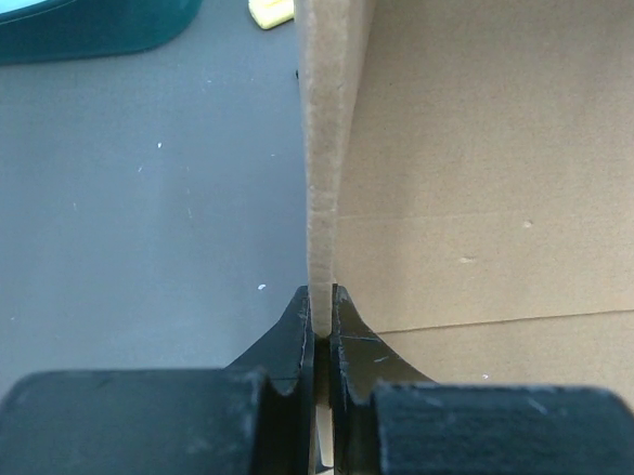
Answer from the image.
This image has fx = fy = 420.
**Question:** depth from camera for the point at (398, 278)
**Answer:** About 18.7 centimeters.

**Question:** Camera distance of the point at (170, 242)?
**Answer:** About 23.1 centimeters.

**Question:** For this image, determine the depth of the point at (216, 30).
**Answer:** About 27.7 centimeters.

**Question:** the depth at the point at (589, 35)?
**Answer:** About 14.3 centimeters.

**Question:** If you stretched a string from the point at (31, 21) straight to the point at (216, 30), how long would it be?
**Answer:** About 10.2 centimeters.

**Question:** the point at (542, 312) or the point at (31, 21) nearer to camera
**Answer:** The point at (542, 312).

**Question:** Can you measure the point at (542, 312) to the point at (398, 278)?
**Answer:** About 7.7 centimeters.

